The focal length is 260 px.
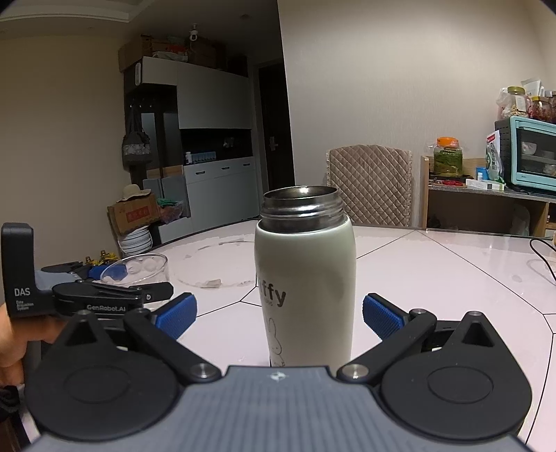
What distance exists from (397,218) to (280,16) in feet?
4.678

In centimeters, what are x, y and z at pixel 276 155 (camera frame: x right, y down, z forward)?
(-4.4, -104.4, 321.2)

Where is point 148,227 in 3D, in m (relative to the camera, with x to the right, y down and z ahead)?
(-1.161, -0.085, 2.102)

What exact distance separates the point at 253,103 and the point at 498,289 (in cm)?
338.3

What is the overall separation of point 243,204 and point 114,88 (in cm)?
196.4

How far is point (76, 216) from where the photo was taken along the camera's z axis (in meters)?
1.723

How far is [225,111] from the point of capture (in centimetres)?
266.8

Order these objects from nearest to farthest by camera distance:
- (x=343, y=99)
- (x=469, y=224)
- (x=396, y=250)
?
(x=396, y=250) → (x=469, y=224) → (x=343, y=99)

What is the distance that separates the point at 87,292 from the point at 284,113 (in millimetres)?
3221

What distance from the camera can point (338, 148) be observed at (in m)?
1.213

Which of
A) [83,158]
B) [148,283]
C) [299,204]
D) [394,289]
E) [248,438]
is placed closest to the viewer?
[248,438]

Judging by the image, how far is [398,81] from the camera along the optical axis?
3.447ft

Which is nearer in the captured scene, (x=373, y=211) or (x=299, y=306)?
(x=299, y=306)

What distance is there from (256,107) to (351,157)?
2368mm

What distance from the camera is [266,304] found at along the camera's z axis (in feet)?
0.550

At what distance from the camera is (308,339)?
161 mm

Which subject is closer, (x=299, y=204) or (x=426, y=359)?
(x=426, y=359)

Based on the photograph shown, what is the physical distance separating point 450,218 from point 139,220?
7.216 feet

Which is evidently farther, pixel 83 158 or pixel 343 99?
pixel 83 158

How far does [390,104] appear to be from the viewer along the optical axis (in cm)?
111.9

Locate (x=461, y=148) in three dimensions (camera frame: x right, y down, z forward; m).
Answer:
(0.901, -0.438, 0.999)

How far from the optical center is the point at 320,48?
3.873 ft

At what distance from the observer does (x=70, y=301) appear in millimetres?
164
